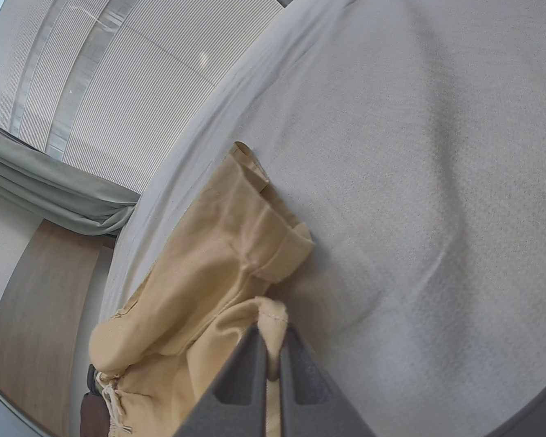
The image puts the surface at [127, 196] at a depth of 1.04m.
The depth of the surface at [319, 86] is 0.18m.
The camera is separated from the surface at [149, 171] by 1.10m.
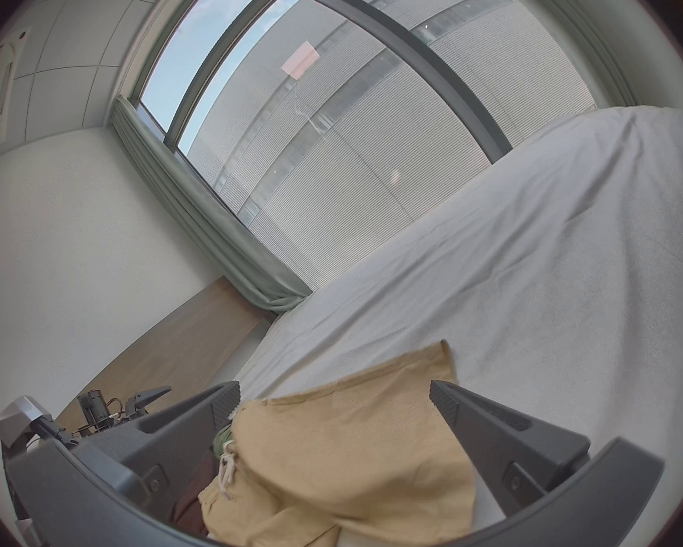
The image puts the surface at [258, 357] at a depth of 0.88m.
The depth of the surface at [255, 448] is 0.25m.
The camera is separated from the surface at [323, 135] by 0.98m.
